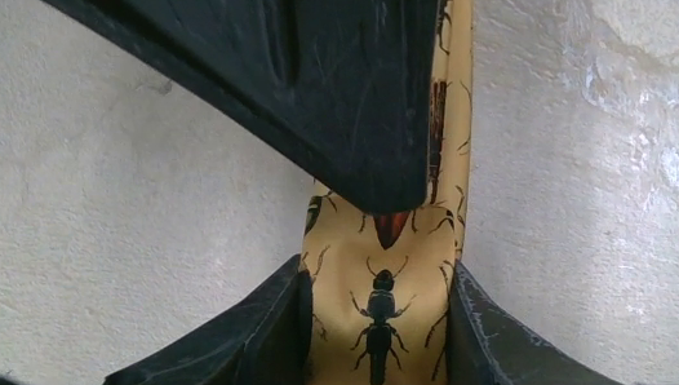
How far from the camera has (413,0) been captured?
8.3 centimetres

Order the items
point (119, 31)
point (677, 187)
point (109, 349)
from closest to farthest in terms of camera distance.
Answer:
point (119, 31) < point (677, 187) < point (109, 349)

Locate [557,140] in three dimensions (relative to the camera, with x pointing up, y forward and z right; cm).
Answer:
(1.5, 15.4, 6.3)

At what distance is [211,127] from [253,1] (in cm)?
9.0

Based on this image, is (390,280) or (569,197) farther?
(569,197)

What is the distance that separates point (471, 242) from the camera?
15.4cm

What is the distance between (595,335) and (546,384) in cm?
9.0

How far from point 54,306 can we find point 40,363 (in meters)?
0.016

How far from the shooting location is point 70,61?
0.183 m

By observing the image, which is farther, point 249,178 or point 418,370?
point 249,178

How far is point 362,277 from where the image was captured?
0.121 m

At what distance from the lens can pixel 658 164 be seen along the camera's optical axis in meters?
0.148

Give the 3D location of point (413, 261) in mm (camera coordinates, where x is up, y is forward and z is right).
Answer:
(-15, 122, 17)

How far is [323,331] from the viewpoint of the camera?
0.392ft

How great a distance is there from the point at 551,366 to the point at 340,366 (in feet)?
0.182

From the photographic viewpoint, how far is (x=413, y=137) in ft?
0.327

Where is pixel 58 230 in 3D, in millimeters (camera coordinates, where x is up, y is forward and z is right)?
(-11, 175, -82)

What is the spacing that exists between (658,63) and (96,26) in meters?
0.145

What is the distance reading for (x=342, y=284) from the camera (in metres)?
0.121

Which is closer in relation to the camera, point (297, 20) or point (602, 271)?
point (297, 20)

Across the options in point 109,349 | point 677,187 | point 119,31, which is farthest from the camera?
point 109,349

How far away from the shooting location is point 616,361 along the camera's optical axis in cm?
14.2
